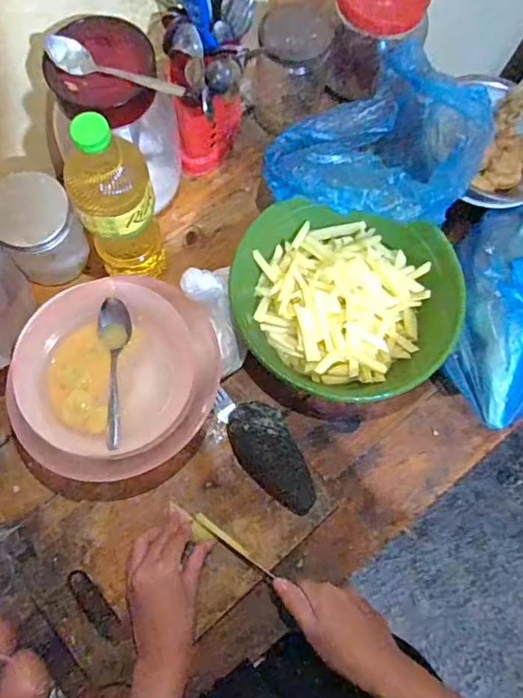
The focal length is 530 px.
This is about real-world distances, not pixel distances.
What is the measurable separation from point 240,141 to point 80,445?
45.8 cm

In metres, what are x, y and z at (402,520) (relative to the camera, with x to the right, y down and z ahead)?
(0.151, 0.187, 0.589)

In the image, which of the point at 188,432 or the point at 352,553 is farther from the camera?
the point at 352,553

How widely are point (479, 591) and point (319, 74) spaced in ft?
4.042

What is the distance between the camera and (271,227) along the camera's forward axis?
0.617m

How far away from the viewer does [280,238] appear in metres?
0.633

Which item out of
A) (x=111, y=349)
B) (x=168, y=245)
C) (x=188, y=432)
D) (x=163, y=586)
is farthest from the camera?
(x=168, y=245)

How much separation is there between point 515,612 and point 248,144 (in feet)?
4.215

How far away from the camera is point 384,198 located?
53.2cm

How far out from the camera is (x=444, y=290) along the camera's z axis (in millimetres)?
611

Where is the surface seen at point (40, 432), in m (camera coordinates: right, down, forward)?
(-0.228, 0.085, 0.526)

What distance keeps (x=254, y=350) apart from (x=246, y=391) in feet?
0.233

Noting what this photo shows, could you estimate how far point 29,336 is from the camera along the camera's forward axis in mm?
550

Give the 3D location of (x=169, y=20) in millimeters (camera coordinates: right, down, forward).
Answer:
(-103, -358, 587)

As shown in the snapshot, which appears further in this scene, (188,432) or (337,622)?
(188,432)

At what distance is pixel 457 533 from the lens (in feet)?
4.513

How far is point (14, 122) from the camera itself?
1.928ft

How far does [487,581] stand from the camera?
1.355 m

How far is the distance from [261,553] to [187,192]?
0.445 m

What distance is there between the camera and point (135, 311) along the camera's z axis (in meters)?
0.584

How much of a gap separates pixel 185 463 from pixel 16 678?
25.6cm

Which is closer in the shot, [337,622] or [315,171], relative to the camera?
[337,622]

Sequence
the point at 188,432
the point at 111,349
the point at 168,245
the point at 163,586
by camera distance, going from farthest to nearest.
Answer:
the point at 168,245 > the point at 111,349 > the point at 188,432 > the point at 163,586
